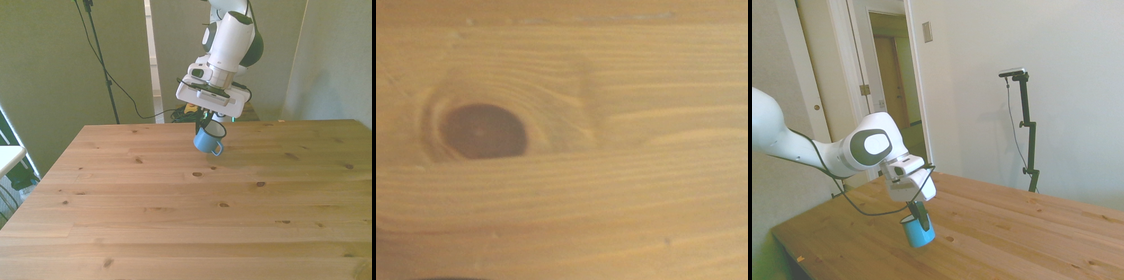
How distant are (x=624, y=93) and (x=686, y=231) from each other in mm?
58

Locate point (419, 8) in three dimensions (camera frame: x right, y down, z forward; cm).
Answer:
(-4.9, -4.6, 23.5)

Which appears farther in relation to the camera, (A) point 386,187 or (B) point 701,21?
(B) point 701,21

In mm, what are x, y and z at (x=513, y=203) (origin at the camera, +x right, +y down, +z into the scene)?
(-17, 22, 238)

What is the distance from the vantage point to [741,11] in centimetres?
29.1

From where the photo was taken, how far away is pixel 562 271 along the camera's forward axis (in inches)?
9.48

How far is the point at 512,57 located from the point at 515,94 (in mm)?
14

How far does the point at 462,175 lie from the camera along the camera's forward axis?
0.232m

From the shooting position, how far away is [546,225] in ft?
0.792

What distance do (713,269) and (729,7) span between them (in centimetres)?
10.7

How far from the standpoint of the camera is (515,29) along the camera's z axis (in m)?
0.249

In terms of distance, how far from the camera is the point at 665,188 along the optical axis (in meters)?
0.263

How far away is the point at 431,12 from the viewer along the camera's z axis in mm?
237

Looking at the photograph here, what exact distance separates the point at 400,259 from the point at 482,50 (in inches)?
3.09

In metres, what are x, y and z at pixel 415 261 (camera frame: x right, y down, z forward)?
(-0.048, 0.040, 0.221)

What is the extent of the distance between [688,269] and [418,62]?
0.414ft

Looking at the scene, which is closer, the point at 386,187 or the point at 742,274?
the point at 386,187

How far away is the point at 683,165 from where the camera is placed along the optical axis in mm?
268

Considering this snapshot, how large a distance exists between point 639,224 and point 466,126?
0.074m

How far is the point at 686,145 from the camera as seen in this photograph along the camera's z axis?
0.885 feet
